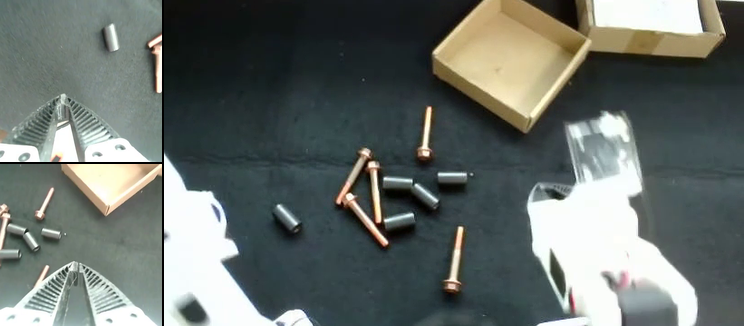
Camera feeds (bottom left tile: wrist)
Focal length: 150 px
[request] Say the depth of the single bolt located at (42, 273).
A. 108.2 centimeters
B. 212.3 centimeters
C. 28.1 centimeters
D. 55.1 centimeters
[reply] C
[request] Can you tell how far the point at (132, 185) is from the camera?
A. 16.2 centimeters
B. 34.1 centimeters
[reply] B
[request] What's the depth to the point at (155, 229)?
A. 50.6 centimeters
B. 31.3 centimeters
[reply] B
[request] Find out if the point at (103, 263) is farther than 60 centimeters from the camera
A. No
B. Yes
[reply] A
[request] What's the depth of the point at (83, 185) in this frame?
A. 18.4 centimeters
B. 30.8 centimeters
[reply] B
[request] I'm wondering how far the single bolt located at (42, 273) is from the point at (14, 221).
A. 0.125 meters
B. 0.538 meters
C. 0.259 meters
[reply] A
